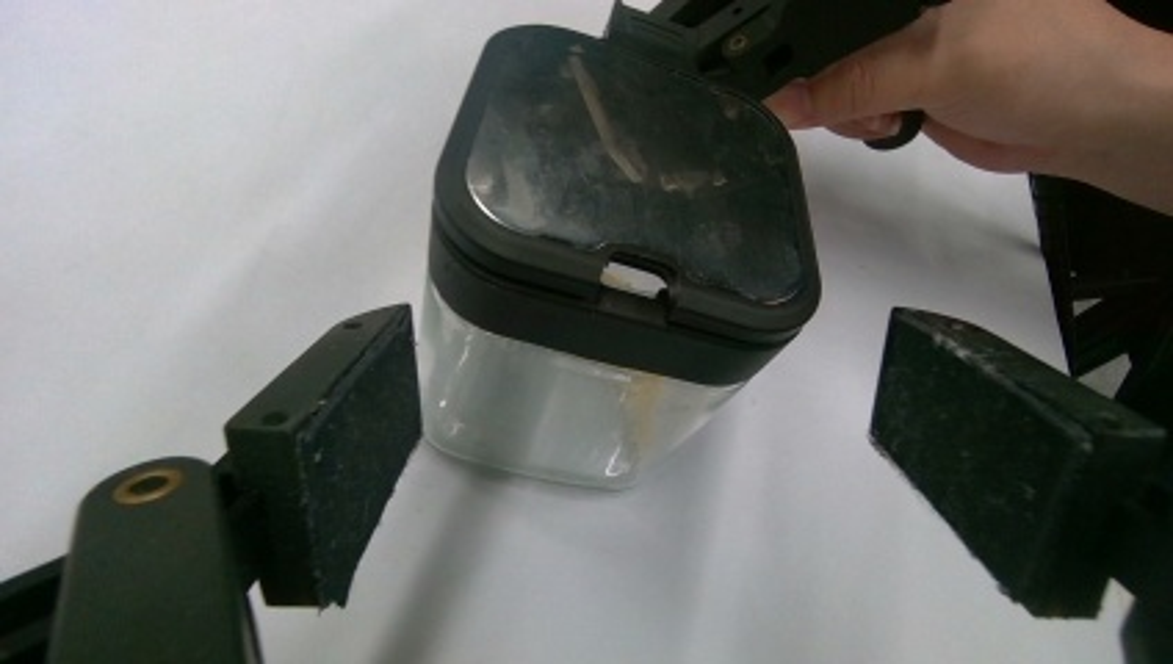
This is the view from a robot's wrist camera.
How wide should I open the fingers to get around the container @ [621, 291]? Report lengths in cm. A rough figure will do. Approx. 7 cm
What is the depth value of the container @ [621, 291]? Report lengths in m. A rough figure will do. Approx. 0.11 m
